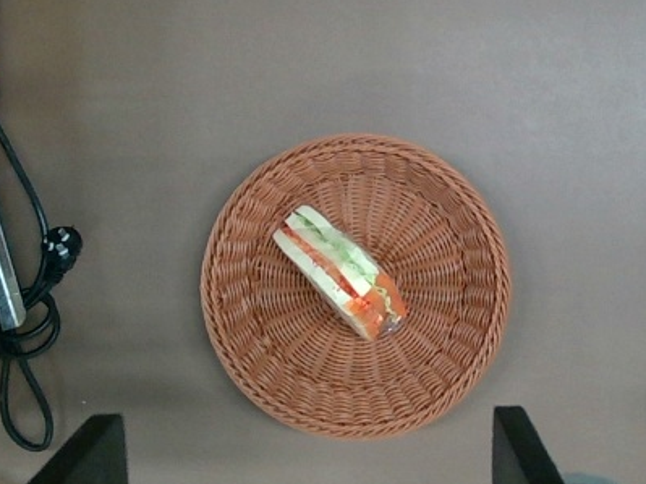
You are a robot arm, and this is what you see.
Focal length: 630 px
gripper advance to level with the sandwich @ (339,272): 367 millimeters
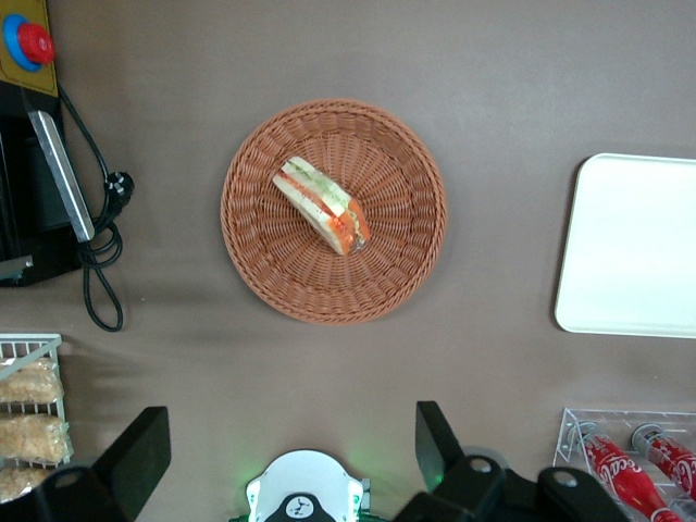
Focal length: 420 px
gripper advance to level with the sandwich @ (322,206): 338 millimeters
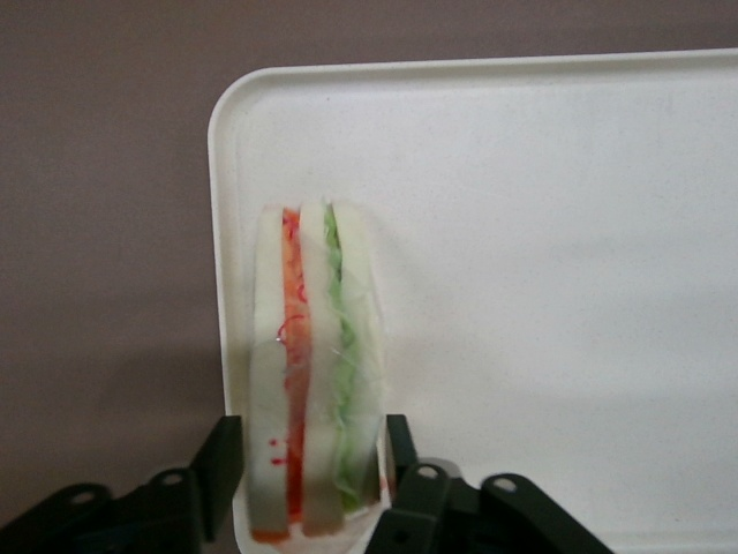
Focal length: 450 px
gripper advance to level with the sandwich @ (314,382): 6 millimeters
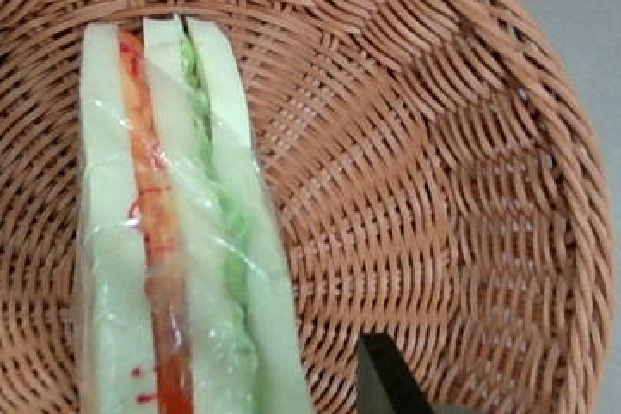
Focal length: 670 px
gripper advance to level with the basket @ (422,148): 91 millimeters
